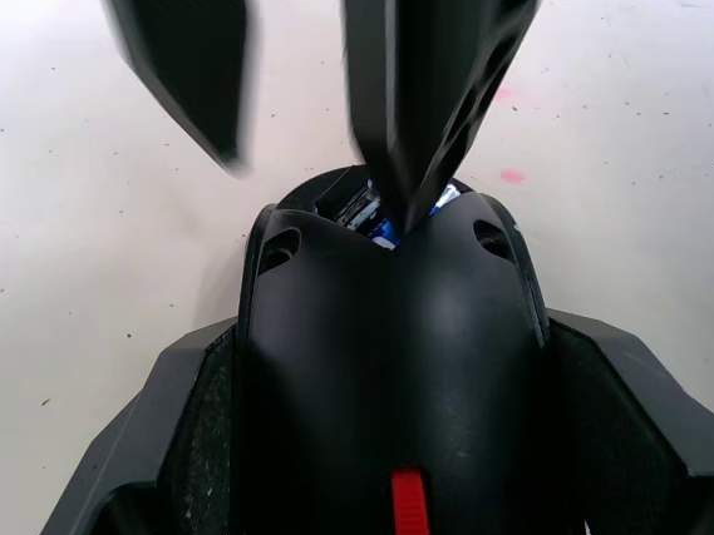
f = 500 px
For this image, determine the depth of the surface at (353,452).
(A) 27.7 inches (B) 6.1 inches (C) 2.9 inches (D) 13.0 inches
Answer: C
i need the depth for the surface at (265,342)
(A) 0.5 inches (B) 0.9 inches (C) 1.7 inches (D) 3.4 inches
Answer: D
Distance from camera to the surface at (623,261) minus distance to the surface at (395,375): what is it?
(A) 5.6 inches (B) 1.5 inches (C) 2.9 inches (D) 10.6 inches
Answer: B
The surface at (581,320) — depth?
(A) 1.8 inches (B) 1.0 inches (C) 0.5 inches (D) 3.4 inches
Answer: D
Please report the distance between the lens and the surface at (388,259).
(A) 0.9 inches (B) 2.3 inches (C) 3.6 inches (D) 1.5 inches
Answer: C
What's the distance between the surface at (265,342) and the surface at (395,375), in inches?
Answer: 0.9 inches
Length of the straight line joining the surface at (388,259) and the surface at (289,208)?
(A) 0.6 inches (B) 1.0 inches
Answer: B
